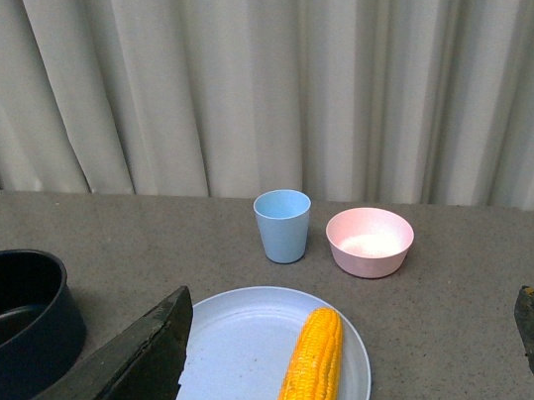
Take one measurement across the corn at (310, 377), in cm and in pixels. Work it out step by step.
Physical size ≈ 4.6 cm
Endpoints: (287, 371), (338, 384)
Size in pixels = √((338 − 287)² + (384 − 371)²) = 53 px
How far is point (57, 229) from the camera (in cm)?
64.7
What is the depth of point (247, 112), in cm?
63.9
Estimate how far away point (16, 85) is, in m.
0.63
